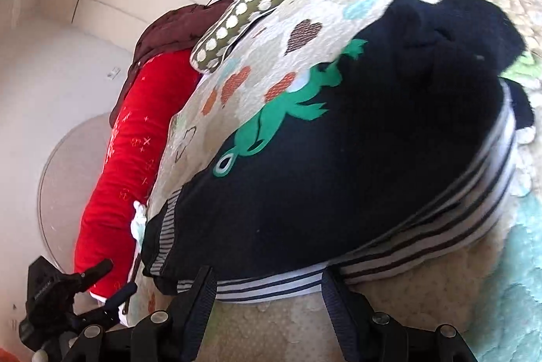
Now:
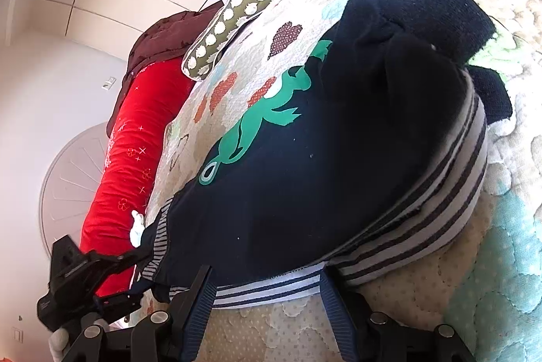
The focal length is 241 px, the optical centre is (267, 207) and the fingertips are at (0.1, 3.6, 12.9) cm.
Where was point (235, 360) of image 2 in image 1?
[250, 356]
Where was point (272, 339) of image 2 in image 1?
[294, 334]
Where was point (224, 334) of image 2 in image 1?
[239, 329]
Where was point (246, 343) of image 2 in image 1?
[264, 339]
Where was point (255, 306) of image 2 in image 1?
[275, 300]
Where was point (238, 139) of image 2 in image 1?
[257, 131]
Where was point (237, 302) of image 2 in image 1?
[255, 296]
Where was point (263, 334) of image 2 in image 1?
[284, 328]
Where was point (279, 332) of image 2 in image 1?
[302, 327]
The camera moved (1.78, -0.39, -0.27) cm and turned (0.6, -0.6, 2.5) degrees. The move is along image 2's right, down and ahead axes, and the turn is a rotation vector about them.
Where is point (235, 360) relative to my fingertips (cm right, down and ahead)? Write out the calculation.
Match in image 1: (250, 356)
Lens distortion: too large to triangulate
Depth ~ 14.9 cm
Right of the camera ~ -2.4 cm
Down from the camera ~ 11.2 cm
Offset = (right, down, depth) - fingertips = (-2.4, 11.2, 14.9) - (0.1, 3.6, 12.9) = (-2.5, 7.6, 2.0) cm
Between the fingers? no
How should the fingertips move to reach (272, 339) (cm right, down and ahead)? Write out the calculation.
Match in image 1: (294, 334)
Lens distortion: too large to triangulate
Depth ~ 12.9 cm
Right of the camera ~ 0.3 cm
Down from the camera ~ 7.9 cm
Offset = (right, down, depth) - fingertips = (0.3, 7.9, 12.9) - (0.1, 3.6, 12.9) = (0.2, 4.3, 0.0) cm
Between the fingers? no
